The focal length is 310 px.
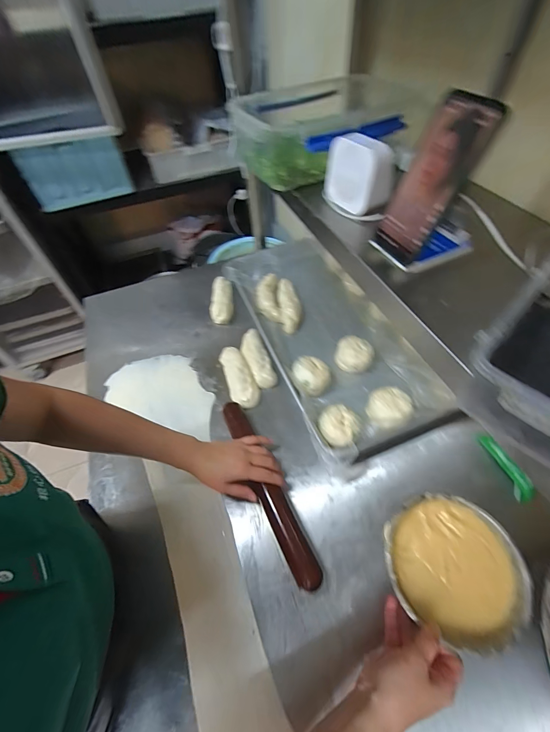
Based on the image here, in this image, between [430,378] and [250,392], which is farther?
[250,392]

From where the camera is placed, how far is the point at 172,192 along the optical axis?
4.985 feet

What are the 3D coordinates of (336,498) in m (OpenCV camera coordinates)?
(0.103, 0.224, 0.528)

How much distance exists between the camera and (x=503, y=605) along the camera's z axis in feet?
1.273

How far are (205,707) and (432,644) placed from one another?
28.4 centimetres

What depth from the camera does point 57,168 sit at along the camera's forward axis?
4.181ft

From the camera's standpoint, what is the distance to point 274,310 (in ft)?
2.503

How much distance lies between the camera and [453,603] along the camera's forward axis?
1.300 feet

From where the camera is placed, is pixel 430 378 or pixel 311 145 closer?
pixel 311 145

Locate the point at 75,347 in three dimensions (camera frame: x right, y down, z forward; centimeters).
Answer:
(-108.4, -10.2, 170.0)

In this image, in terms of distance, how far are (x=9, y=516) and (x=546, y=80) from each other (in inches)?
28.52

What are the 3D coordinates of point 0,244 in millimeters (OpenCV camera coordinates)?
(-1150, -508, 1313)

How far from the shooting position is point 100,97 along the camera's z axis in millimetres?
1083

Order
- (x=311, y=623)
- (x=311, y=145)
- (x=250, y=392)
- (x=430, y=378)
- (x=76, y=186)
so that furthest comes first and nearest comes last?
(x=76, y=186) > (x=250, y=392) > (x=430, y=378) > (x=311, y=145) > (x=311, y=623)

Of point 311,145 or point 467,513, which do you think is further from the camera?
point 311,145

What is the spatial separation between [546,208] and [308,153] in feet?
1.221

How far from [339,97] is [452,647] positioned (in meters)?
0.936

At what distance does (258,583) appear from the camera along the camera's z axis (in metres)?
0.462

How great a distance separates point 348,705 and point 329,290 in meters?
0.742

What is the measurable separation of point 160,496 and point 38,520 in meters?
0.305

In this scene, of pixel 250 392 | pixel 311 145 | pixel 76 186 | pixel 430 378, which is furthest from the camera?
pixel 76 186

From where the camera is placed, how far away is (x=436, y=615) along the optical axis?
15.43 inches

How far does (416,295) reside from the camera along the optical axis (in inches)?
15.20
